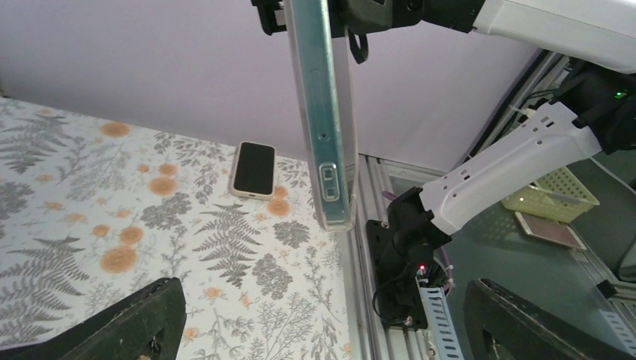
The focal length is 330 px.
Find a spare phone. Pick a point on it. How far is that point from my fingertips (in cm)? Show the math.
Where the fingertips would meet: pixel (325, 296), depth ~ 9.5 cm
Spare phone: pixel (253, 168), depth ~ 61.6 cm
Forward = object depth - fingertip depth = 61.6 - 9.5 = 52.1 cm
Right of the fingertips ~ -12.7 cm
Down from the fingertips ~ -5.5 cm
Straight-line distance = sqrt(forward**2 + right**2 + down**2) = sqrt(52.1**2 + (-12.7)**2 + (-5.5)**2) = 53.9 cm
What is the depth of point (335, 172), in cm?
9.6
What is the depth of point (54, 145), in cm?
53.4
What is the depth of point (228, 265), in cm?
46.5
